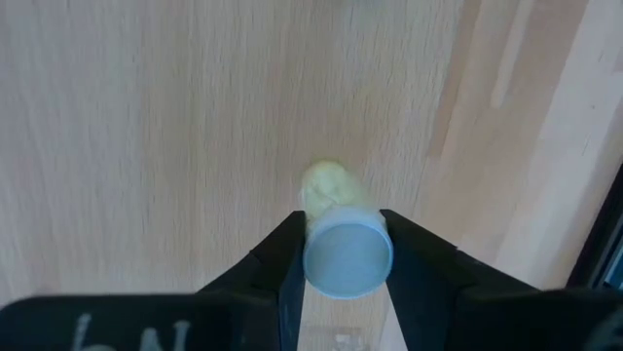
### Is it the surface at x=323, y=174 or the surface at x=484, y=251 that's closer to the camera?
the surface at x=323, y=174

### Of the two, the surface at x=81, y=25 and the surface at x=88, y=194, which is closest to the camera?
the surface at x=81, y=25

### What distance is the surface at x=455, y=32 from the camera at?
around 0.127m

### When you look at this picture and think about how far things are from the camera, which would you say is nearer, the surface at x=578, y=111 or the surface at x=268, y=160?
the surface at x=268, y=160

